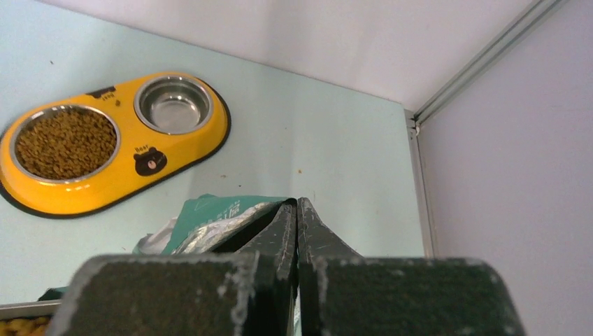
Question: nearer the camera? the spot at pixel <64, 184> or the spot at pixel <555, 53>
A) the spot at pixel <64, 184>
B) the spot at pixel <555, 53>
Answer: A

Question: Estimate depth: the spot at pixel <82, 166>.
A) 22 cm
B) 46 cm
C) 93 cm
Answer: B

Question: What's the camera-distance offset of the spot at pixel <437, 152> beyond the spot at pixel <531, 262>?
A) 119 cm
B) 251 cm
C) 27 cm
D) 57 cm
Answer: C

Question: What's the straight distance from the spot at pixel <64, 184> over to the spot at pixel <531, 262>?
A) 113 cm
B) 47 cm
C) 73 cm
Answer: C

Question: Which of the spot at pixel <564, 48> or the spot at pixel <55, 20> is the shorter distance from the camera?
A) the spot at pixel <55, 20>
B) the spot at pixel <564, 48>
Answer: B

